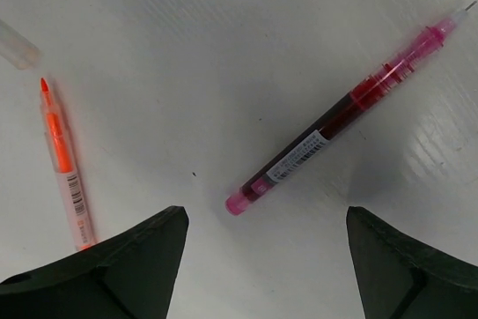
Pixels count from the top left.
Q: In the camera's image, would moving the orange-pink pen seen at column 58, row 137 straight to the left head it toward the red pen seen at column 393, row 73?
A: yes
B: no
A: B
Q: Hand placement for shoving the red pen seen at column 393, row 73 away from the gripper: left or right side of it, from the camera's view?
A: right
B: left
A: B
